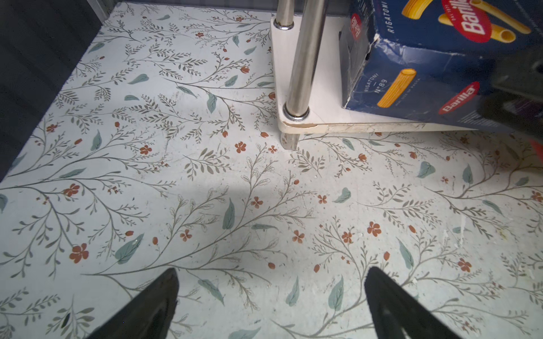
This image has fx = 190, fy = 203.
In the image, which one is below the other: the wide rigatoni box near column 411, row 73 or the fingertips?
In the image, the fingertips are below the wide rigatoni box near column 411, row 73.
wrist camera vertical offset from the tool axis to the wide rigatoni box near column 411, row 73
3.3 inches up in the wrist view.
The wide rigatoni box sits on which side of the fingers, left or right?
Right for the wide rigatoni box.
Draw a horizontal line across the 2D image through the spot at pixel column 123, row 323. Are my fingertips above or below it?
The fingertips appear above the spot at pixel column 123, row 323 in the 2D image.
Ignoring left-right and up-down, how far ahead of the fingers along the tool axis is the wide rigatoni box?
5.2 inches along the approach axis.
